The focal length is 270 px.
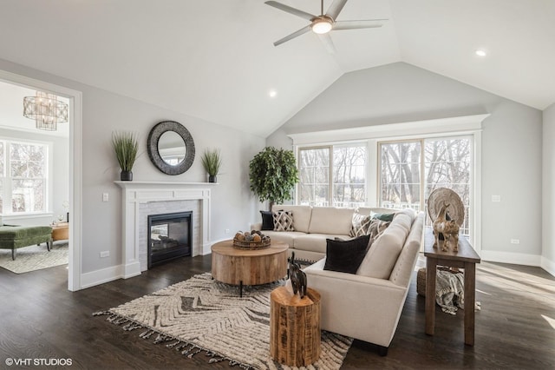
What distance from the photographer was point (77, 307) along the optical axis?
3012 millimetres

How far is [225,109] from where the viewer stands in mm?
5496

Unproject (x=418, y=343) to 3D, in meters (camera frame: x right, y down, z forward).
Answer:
(1.21, 1.35, 2.34)

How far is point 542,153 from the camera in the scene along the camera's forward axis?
15.1ft

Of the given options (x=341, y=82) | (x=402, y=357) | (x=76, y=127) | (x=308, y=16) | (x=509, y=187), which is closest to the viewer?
(x=402, y=357)

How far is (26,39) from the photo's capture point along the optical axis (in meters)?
2.87

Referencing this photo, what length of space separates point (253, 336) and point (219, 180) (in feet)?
13.0

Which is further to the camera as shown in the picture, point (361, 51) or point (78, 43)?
point (361, 51)

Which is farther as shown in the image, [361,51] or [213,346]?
[361,51]

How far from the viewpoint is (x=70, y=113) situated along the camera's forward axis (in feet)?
11.4

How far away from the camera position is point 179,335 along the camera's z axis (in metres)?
2.42

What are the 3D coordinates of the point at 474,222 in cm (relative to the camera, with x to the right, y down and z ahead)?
(371, 71, 515)

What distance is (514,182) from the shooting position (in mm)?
4832

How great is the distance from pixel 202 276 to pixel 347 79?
17.0 feet

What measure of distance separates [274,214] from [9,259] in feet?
15.7

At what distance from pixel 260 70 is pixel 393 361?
4.55 meters

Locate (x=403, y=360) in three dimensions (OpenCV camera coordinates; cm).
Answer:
(97, 135, 210)

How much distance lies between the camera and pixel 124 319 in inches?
107

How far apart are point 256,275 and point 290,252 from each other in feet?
4.78

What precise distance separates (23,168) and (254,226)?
601 cm

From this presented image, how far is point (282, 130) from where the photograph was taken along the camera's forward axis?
7145 mm

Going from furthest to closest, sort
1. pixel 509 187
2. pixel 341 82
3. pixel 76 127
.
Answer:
1. pixel 341 82
2. pixel 509 187
3. pixel 76 127

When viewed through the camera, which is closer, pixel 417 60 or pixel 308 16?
pixel 308 16
